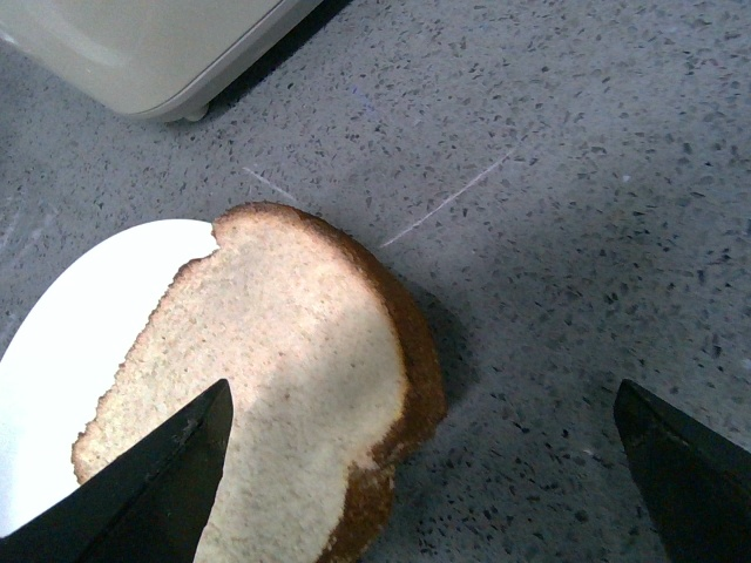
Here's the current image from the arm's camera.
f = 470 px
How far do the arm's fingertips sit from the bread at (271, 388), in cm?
4.1 cm
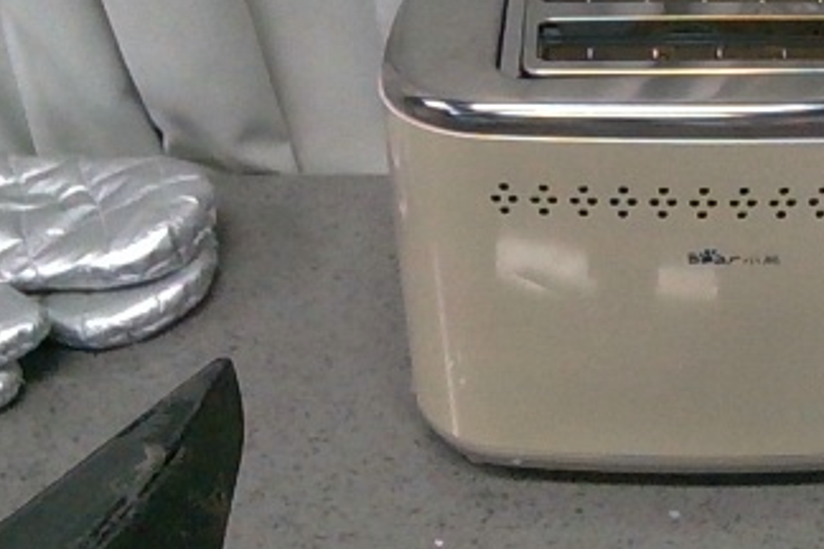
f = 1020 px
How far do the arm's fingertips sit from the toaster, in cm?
24.2 cm
